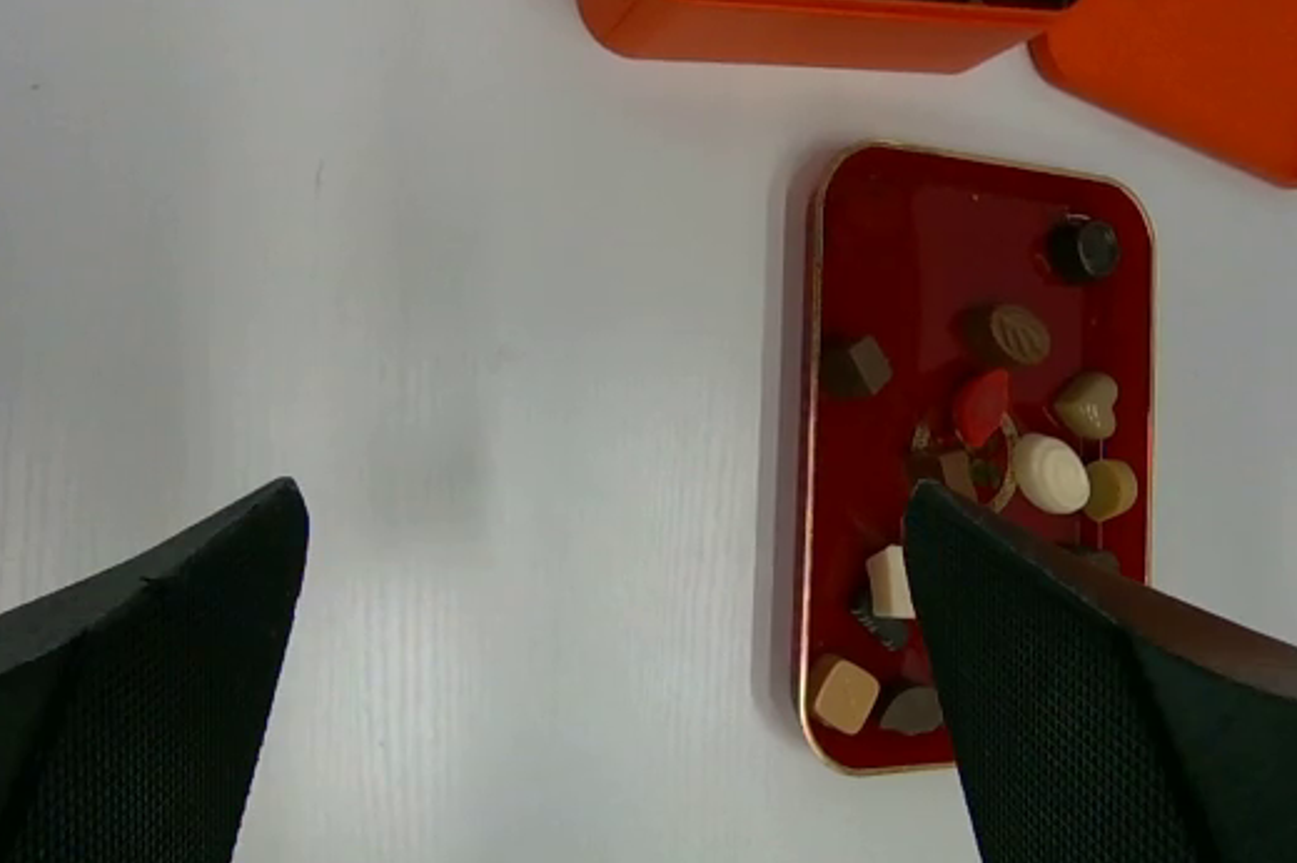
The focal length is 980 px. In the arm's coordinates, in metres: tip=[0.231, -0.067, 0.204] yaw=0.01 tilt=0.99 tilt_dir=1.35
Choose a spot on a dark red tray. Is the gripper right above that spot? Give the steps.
Dark red tray: pixel (919, 235)
Spot straight below the gripper: (420, 488)
Gap right in the image ≈ 0.197 m
Gap up in the image ≈ 0.101 m
Image right, in the arm's axes = (cos(yaw), sin(yaw)) = (cos(0.01), sin(0.01)) = (1.000, 0.010)
Image up, in the arm's axes = (-sin(yaw), cos(yaw)) = (-0.010, 1.000)
Move = gap right × image right + gap up × image up = 0.197 × (1.000, 0.010) + 0.101 × (-0.010, 1.000) = (0.196, 0.103) m
Target = tip + move = (0.231, -0.067) + (0.196, 0.103) = (0.427, 0.036) m
Distance to move = √(0.196² + 0.103²) = 0.221 m
Lined up (within 0.02 m)? 0.221 ≥ 0.02, so no
